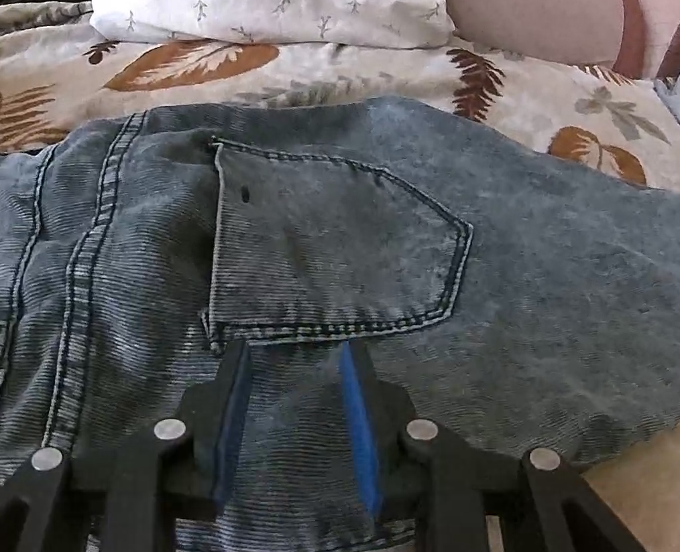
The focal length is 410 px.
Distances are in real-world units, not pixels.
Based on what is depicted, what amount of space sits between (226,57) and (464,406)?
33.7 centimetres

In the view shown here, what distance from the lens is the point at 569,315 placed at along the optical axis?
181mm

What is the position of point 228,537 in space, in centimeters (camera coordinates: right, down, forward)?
(-2.9, 7.5, 9.7)

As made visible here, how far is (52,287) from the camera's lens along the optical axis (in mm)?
111

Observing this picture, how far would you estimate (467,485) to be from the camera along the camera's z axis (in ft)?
0.214

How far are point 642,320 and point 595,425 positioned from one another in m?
0.094

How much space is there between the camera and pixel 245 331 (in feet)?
0.430

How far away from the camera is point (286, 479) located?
0.107m

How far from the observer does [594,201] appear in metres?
0.241

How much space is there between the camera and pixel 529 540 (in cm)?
5.5

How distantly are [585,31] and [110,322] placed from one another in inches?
26.13

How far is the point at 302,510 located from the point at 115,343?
7.5 centimetres

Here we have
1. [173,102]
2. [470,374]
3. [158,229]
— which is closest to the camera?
[158,229]

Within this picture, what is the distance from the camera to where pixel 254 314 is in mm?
134

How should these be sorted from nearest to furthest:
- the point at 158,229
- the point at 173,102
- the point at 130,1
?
1. the point at 158,229
2. the point at 173,102
3. the point at 130,1

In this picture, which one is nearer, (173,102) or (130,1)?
(173,102)

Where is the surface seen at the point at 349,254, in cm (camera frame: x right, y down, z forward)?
(0.4, -0.9, 16.7)

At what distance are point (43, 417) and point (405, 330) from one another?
130 millimetres

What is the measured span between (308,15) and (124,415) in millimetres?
366

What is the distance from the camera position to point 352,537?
10.6cm

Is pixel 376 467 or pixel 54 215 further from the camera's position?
pixel 54 215

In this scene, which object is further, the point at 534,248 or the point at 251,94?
the point at 251,94

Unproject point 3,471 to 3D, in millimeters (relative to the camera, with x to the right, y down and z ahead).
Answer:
(-90, 58, 76)
